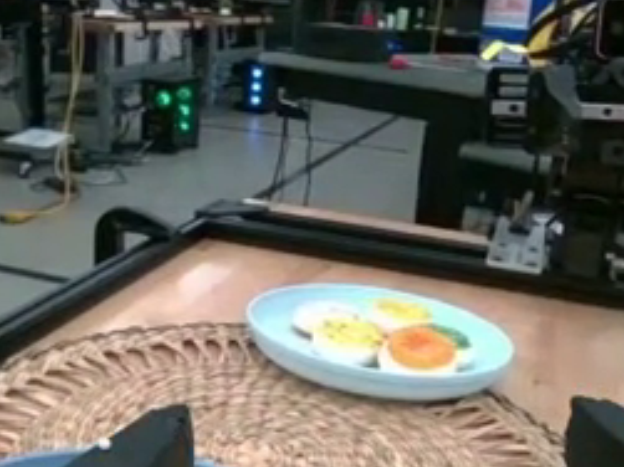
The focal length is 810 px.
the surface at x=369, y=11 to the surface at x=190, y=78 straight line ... 3.66 m
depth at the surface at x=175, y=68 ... 4.81 m
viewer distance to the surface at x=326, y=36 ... 1.28 m
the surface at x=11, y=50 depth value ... 4.29 m
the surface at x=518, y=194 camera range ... 1.05 m
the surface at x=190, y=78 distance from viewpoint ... 4.84 m
